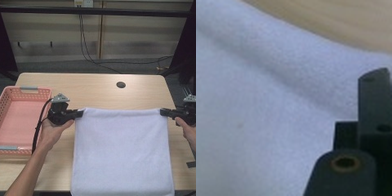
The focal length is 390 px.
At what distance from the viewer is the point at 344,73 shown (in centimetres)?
15.1

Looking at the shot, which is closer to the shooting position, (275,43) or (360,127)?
(360,127)

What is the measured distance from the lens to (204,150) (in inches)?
7.76

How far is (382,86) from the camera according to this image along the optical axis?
0.312ft

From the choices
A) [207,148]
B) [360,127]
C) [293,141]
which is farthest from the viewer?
[207,148]

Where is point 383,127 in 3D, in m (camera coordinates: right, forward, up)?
(0.019, 0.078, -0.006)

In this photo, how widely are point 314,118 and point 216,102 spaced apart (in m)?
0.06

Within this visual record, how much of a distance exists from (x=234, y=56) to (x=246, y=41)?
0.45 inches

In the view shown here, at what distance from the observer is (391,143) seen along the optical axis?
0.244ft

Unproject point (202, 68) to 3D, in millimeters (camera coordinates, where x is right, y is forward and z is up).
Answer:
(-46, 212, 16)

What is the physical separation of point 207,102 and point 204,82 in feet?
0.04

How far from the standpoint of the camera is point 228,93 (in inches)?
7.82

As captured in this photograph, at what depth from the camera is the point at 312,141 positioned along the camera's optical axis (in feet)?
0.54

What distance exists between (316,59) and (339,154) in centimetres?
9.8

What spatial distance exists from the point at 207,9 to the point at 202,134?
6.7 centimetres

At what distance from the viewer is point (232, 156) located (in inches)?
7.39

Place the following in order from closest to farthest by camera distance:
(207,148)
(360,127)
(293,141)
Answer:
(360,127), (293,141), (207,148)

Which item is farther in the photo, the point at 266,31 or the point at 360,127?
the point at 266,31

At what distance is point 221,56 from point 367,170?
6.07 inches

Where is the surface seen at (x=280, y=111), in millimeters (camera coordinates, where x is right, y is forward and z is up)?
(-5, 179, -6)

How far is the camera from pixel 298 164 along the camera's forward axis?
0.17 meters

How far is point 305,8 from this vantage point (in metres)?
0.33
